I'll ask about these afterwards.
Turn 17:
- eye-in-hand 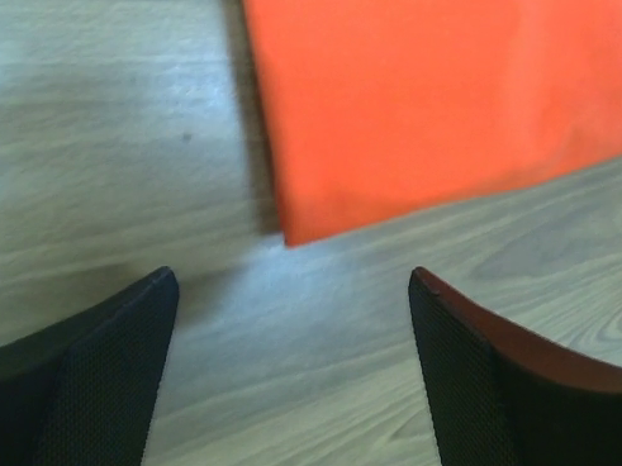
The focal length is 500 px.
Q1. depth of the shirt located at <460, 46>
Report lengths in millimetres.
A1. It's roughly 201 mm from the lens.

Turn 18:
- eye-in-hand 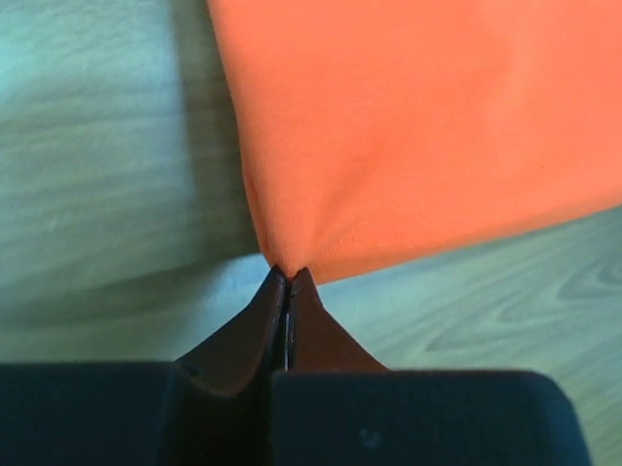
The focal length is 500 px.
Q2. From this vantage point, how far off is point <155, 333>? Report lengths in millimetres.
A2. 159 mm.

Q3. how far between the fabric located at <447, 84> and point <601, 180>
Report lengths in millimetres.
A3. Around 91 mm, point to point.

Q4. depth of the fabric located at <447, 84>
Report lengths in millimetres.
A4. 172 mm from the camera.

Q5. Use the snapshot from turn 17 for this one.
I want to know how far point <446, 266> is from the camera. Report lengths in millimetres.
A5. Maybe 226 mm.

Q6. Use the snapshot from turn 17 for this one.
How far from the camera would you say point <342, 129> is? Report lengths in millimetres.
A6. Close to 181 mm.

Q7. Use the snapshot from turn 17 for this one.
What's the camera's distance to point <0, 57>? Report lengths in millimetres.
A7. 130 mm.

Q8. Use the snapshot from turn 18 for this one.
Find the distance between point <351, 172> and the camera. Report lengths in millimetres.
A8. Somewhere near 154 mm.

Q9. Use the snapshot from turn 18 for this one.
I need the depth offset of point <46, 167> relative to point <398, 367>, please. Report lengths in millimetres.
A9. Just about -79 mm.

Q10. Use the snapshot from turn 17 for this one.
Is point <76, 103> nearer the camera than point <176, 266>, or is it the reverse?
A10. Point <76, 103> sits closer.

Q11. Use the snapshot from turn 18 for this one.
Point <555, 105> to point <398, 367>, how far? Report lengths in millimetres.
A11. Approximately 127 mm.

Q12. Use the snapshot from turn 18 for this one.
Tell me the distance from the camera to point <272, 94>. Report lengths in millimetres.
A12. Point <272, 94> sits about 141 mm away.

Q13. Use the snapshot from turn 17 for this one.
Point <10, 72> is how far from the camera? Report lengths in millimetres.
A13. 132 mm, roughly.

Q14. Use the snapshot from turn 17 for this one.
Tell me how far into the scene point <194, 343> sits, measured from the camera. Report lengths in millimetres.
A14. Around 173 mm.

